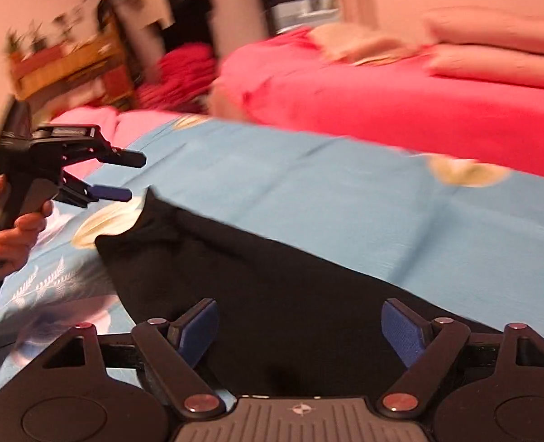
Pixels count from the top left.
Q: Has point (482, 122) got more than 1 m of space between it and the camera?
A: no
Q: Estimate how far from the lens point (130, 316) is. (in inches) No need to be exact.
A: 11 in or so.
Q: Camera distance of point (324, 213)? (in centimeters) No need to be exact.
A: That's 36 cm.
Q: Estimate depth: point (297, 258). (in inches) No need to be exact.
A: Maybe 12 in.
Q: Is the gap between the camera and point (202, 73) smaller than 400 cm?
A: yes
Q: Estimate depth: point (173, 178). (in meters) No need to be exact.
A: 0.53 m or so.
